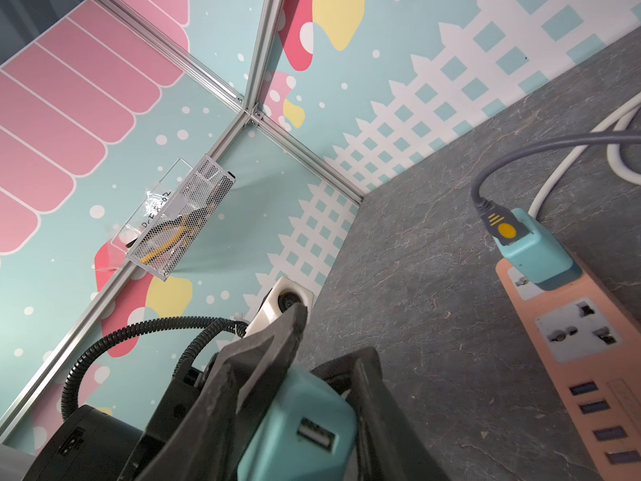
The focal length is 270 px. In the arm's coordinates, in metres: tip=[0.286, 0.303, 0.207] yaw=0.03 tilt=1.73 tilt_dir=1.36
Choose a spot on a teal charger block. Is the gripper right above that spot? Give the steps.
Teal charger block: pixel (301, 429)
Where the gripper would land: (290, 386)
Gap right in the image ≈ 0.001 m
Gap up in the image ≈ -0.015 m
Image right, in the arm's axes = (cos(yaw), sin(yaw)) = (cos(0.03), sin(0.03)) = (1.000, 0.030)
Image up, in the arm's axes = (-sin(yaw), cos(yaw)) = (-0.030, 1.000)
Move = gap right * image right + gap up * image up = 0.001 * (1.000, 0.030) + (-0.015) * (-0.030, 1.000) = (0.001, -0.015) m
Target = tip + move = (0.286, 0.303) + (0.001, -0.015) = (0.287, 0.288) m
Distance to move = sqrt(0.001^2 + (-0.015)^2) = 0.015 m
Lined up (within 0.02 m)? 0.015 < 0.02, so yes
